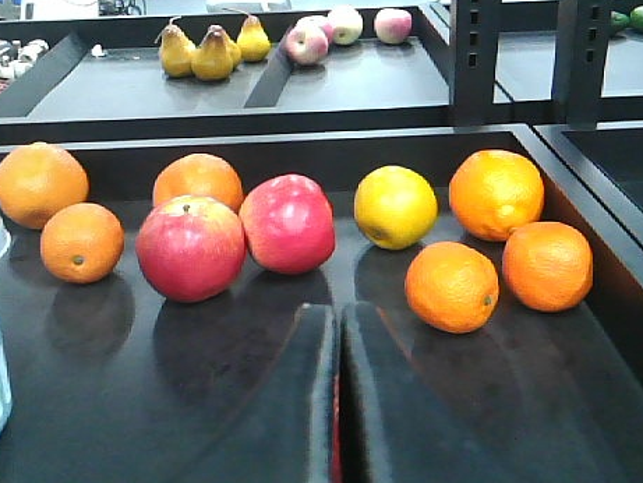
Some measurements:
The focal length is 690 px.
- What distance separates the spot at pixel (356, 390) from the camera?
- approx. 92 millimetres
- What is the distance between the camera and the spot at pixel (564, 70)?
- approx. 810 millimetres
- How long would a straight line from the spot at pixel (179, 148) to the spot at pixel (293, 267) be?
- approx. 254 millimetres
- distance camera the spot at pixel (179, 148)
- approx. 805 millimetres
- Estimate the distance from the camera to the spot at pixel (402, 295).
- approx. 635 millimetres
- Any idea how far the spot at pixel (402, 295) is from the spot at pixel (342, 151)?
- approx. 241 millimetres
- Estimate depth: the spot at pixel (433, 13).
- approx. 1378 millimetres
